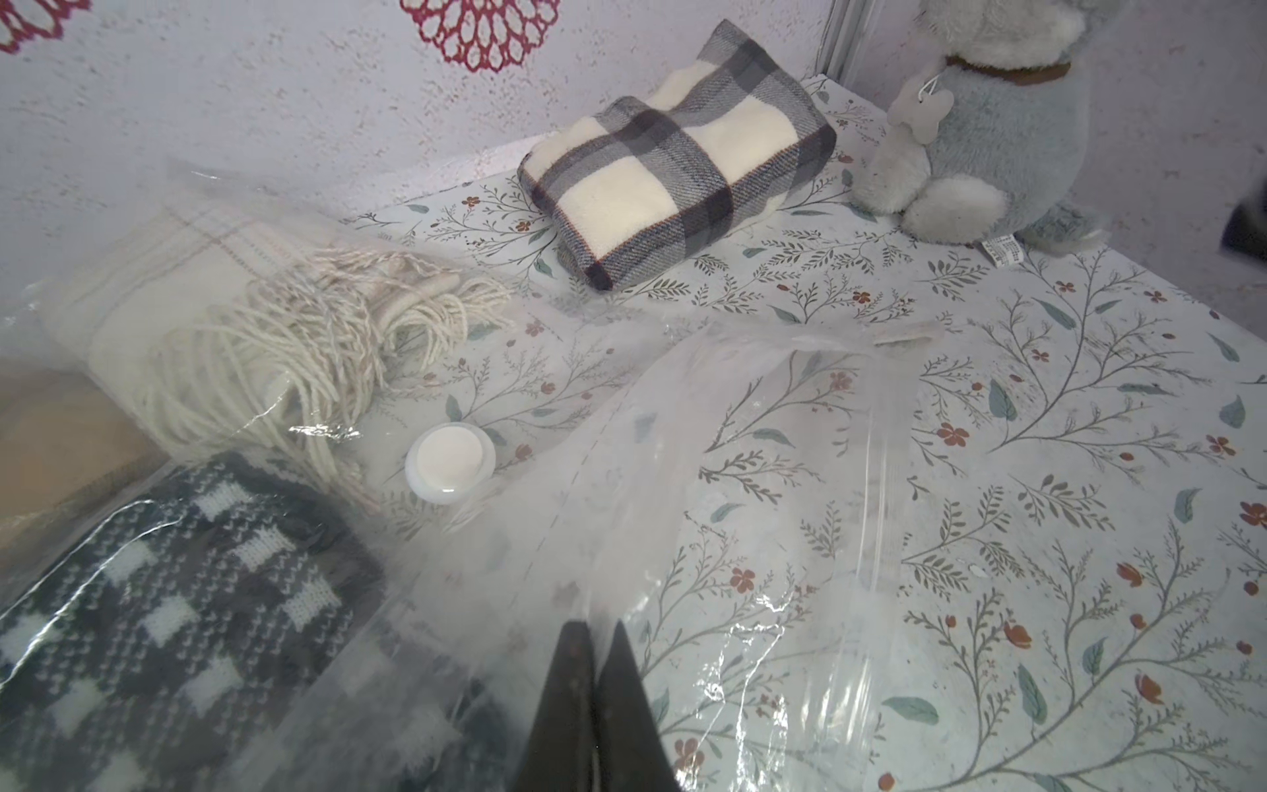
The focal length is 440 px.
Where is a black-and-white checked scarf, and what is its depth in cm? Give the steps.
Location: (680, 166)
Endpoints: (561, 239), (798, 82)
Apparent size = sqrt((798 - 561)**2 + (239 - 82)**2) = 284 px
True size ~ 26.1 cm
Depth = focal length * true size / apparent size = 440 * 26.1 / 284 = 40.4 cm
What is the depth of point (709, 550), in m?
0.256
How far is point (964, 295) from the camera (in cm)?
35.5
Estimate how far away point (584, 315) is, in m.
0.365
